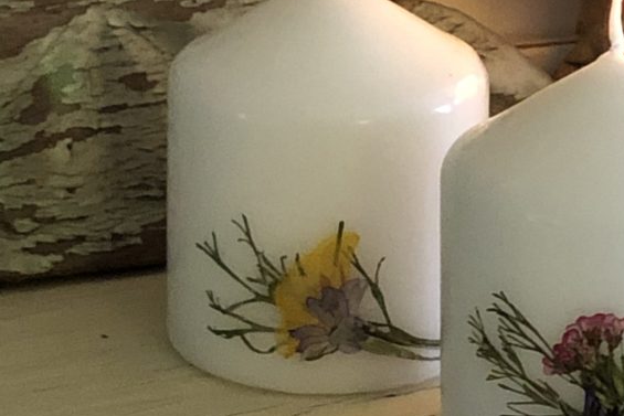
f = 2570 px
Operator: Actual length of the yellow pressed flower seen at (312, 283), please.
Robot: 2.5 centimeters
